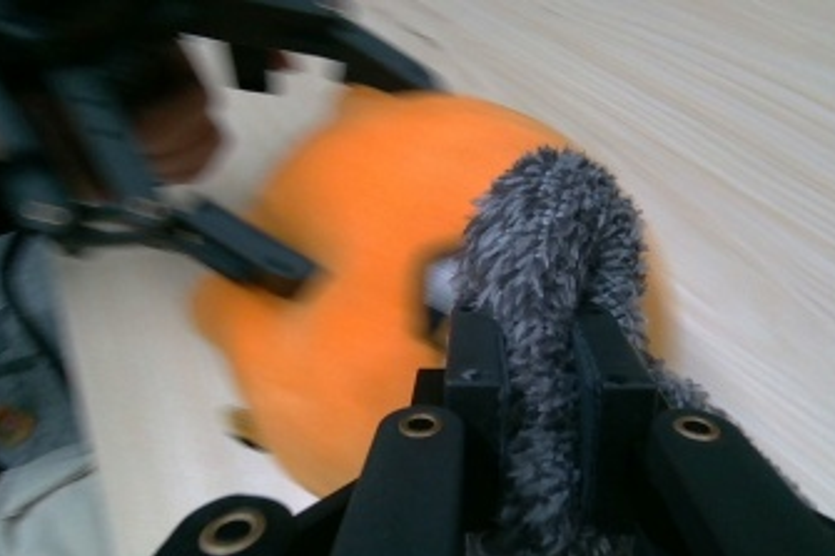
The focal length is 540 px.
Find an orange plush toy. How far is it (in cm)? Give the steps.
Location: (365, 203)
Opposite edges: (254, 427), (467, 99)
Size in the image = √((467 - 254)² + (427 - 99)²) = 391 px
Real size ≈ 10.2 cm
Distance from the camera = focal length × real size / size in the image = 540 × 10.2 / 391 = 14.1 cm
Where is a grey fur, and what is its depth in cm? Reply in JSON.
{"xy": [552, 248], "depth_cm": 9.5}
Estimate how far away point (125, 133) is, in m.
0.145
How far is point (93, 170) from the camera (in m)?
0.144
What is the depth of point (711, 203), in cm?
24.3
